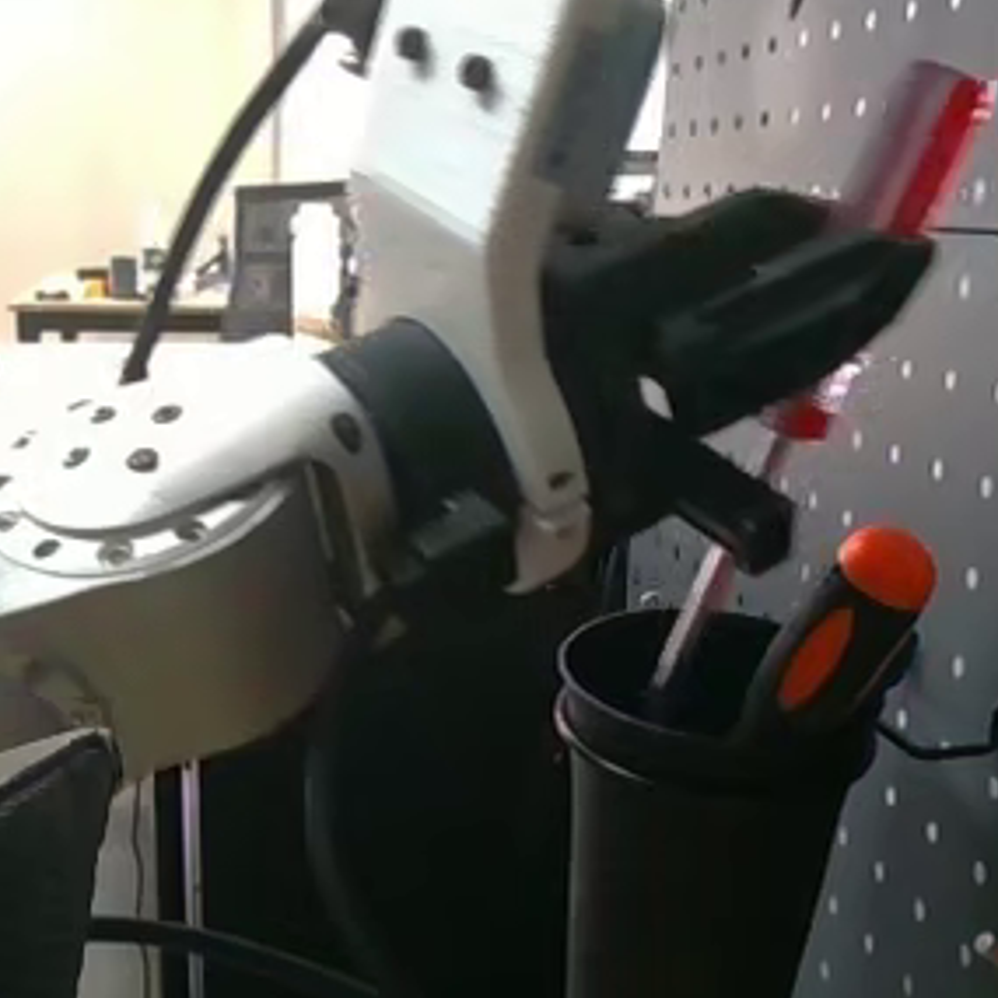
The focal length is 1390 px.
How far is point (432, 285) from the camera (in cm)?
23.6
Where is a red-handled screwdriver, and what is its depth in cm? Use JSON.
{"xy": [821, 674], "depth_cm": 32.0}
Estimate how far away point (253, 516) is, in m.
0.22
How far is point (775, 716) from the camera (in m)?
0.32
